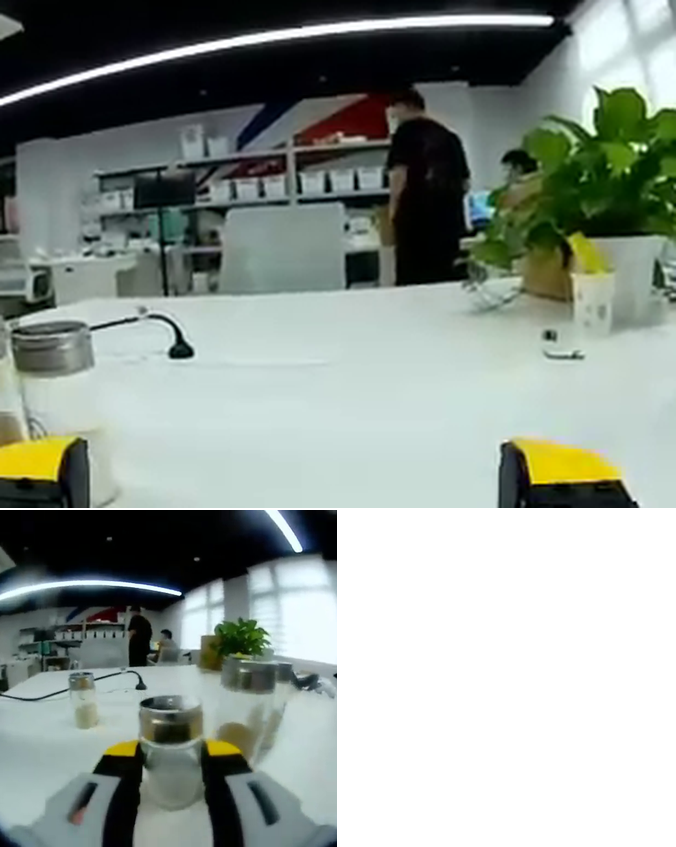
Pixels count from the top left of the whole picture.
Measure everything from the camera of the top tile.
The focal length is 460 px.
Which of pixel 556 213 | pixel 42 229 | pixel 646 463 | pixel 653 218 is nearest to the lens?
pixel 646 463

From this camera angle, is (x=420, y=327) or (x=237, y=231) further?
(x=237, y=231)

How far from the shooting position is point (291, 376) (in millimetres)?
540

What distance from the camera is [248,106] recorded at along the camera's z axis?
208.59 inches

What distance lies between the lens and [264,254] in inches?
63.41

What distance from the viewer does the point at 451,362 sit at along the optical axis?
21.42 inches

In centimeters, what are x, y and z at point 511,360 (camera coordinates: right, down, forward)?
(21.2, 13.0, 52.9)

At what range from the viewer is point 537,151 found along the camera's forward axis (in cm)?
71.7

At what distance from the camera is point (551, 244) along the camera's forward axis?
0.725 m

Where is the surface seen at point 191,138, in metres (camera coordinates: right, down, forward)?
(-1.734, -1.370, 5.198)

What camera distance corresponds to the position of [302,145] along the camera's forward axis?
5.228 metres

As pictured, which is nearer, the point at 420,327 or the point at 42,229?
the point at 420,327

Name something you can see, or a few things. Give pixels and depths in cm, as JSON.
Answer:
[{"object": "long white table", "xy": [324, 438], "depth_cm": 36.3}, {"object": "potted plant", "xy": [600, 207], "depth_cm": 62.1}]

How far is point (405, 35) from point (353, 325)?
4177 mm

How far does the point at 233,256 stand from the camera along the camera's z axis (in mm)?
1649

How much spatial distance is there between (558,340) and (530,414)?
251mm

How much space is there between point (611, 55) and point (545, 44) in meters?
1.467

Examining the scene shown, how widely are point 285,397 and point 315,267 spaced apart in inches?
42.63
